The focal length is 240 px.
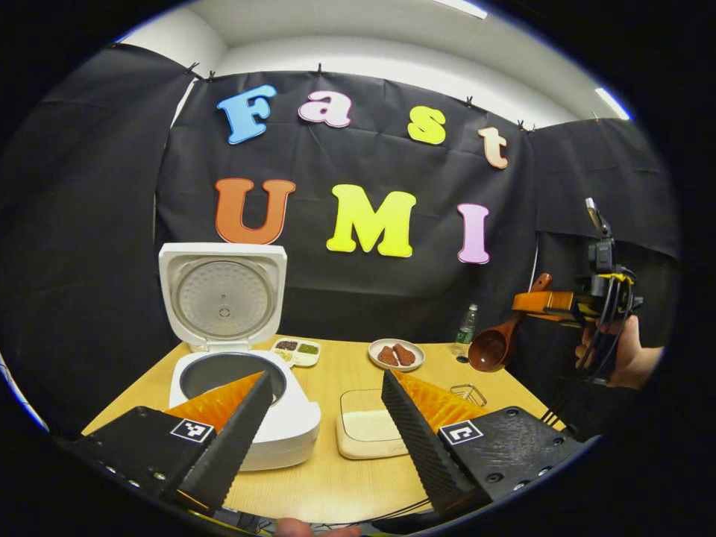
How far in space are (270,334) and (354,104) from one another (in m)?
1.011

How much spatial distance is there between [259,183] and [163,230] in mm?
444

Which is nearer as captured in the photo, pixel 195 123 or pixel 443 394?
pixel 443 394

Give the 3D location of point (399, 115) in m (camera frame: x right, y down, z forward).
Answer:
(0.192, -0.725, 0.796)

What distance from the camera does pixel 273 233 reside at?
0.813m

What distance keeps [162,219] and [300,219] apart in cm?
56.5

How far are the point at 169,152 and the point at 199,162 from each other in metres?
0.164

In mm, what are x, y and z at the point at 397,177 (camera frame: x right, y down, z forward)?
(157, -395, 848)

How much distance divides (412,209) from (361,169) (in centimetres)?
25.8

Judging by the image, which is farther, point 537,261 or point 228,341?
point 537,261

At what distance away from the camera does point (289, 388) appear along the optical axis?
32.8 cm

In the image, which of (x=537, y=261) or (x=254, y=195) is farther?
(x=537, y=261)

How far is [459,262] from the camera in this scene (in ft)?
3.027

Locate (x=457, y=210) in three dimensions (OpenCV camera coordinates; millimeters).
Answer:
(412, -267, 890)

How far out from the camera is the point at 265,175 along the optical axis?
77.4cm

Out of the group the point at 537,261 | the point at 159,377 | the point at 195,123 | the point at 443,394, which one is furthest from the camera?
the point at 537,261

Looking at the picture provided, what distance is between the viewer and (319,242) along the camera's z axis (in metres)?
0.853

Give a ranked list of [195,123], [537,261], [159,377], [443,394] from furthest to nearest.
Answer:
[537,261]
[195,123]
[159,377]
[443,394]

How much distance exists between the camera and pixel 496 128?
0.841 meters

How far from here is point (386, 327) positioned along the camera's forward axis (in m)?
0.934

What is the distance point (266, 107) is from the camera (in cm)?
70.2

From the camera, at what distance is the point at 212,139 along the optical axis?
2.250 feet

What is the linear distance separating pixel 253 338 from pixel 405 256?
25.55 inches
